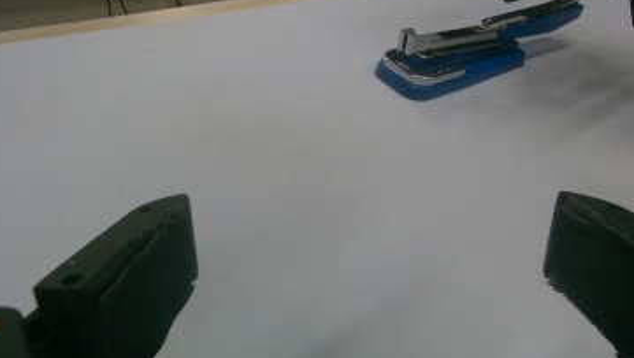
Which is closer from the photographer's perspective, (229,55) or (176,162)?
(176,162)

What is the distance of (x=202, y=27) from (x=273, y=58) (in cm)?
9.3

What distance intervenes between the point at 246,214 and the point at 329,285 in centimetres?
5.8

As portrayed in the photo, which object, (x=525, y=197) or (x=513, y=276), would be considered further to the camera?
(x=525, y=197)

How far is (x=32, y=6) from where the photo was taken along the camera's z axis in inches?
43.78

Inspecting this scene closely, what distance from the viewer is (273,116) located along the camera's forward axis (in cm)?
26.0

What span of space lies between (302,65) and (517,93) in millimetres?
172

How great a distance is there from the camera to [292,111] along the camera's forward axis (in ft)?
0.87

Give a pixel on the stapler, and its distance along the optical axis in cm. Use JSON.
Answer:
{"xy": [457, 57], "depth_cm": 29.5}

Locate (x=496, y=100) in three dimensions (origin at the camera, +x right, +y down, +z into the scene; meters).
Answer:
(0.135, -0.059, 0.282)

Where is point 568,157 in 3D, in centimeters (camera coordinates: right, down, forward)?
(16.0, -1.4, 23.5)

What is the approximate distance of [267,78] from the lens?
29.9 cm

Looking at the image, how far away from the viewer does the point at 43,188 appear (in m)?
0.21

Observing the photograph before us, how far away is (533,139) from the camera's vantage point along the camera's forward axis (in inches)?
9.74

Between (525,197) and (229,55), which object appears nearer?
(525,197)

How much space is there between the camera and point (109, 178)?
21.4cm

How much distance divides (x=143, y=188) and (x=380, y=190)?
0.13 metres

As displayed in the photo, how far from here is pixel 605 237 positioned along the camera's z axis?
0.07 m
